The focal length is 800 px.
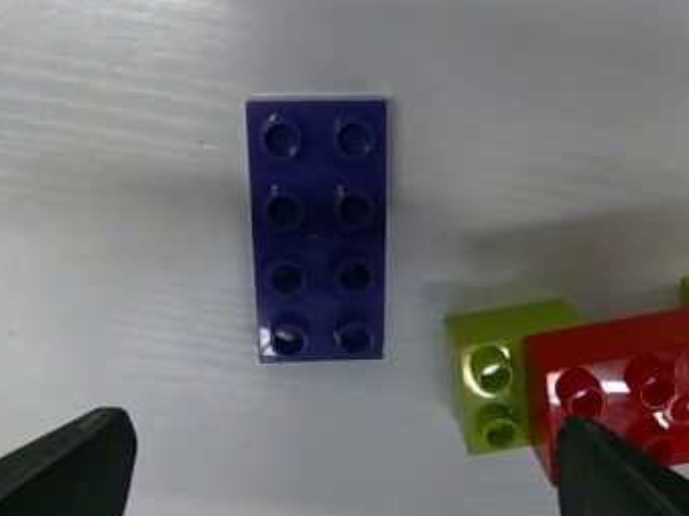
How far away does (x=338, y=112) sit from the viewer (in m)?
0.184

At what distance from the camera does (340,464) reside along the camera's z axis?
0.218 metres

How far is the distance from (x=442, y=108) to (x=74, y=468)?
11.6 cm

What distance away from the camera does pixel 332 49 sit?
185mm

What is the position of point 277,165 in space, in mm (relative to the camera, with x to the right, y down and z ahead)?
(-15, -21, 185)

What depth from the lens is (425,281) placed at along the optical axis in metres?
0.203

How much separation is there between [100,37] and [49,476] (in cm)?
10.7

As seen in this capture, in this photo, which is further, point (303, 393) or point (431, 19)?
point (303, 393)

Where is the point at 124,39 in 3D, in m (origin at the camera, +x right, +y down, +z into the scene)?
(-0.048, -0.048, 0.183)

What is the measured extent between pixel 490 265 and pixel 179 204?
0.078m

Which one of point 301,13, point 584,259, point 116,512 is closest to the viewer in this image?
point 116,512

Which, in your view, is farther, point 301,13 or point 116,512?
point 301,13

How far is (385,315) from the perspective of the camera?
0.674 feet

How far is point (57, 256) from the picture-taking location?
0.196 meters

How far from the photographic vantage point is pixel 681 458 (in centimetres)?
17.9

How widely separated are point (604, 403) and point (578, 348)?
0.55 inches

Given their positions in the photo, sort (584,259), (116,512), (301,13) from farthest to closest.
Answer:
(584,259) > (301,13) > (116,512)

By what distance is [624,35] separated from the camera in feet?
0.616

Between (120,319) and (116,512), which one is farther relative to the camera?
(120,319)

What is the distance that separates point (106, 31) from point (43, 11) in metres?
0.014

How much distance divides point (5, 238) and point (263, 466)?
8.8cm

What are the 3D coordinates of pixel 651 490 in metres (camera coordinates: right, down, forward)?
(0.039, 0.030, 0.098)

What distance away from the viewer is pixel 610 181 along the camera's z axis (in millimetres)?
198
